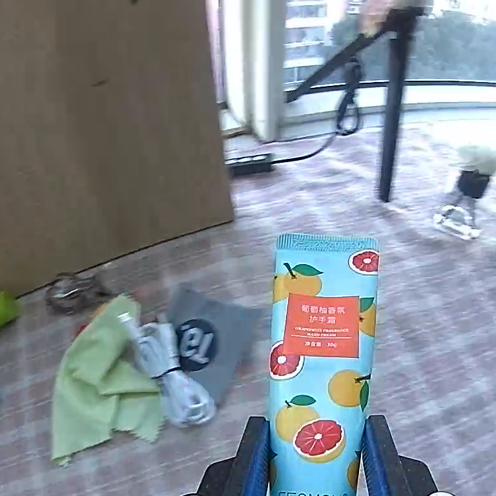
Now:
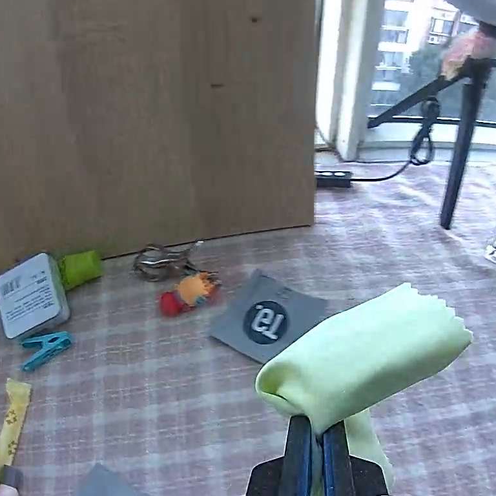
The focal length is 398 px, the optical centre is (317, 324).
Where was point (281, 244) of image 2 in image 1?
[201, 248]
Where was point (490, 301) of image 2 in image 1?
[446, 276]
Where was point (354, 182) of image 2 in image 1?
[276, 164]
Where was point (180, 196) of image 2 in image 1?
[82, 214]
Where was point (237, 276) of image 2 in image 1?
[156, 295]
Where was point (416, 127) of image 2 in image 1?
[339, 94]
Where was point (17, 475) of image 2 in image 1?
out of view
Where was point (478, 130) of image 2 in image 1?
[408, 90]
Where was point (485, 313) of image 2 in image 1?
[444, 291]
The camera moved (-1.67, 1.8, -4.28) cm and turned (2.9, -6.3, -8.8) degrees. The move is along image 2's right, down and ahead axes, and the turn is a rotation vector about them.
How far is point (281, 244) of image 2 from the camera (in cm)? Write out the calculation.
Same point in image 1: (201, 248)
Lens distortion: too large to triangulate
Estimated depth ~ 37.5 cm
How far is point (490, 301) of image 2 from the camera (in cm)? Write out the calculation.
Same point in image 1: (446, 276)
Lens distortion: too large to triangulate
Estimated depth ~ 35.6 cm
